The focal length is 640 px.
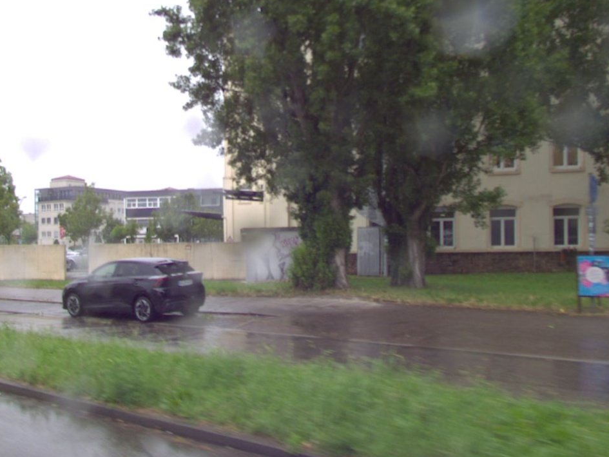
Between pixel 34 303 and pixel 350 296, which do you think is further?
pixel 34 303

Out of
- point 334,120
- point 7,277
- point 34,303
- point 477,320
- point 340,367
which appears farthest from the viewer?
point 7,277

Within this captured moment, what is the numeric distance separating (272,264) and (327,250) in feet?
26.1

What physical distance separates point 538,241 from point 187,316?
2267 centimetres

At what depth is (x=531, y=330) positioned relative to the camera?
12716 millimetres

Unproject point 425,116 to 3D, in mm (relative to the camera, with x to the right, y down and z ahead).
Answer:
(3206, -2959, 18382)

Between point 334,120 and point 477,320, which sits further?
point 334,120

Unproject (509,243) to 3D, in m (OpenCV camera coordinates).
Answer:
(10.03, 0.78, 34.10)

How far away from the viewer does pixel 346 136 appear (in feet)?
61.0

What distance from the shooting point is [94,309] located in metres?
15.9

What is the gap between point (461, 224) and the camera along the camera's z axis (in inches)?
1335

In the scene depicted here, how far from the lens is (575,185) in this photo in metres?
33.8

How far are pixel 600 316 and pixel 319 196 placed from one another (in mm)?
7970

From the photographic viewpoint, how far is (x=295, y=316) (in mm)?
15414

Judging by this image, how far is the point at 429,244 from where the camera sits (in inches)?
819

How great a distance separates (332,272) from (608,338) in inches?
336

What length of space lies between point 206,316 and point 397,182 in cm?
757

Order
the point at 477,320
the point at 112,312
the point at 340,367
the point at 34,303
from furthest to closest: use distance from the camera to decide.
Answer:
the point at 34,303, the point at 340,367, the point at 112,312, the point at 477,320

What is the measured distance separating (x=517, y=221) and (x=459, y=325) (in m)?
21.7

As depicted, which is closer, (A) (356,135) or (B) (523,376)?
(A) (356,135)

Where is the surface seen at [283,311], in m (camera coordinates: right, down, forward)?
(-0.56, 2.04, 16.41)

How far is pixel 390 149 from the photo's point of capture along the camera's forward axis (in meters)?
18.3

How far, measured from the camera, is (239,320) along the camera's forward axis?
49.0ft
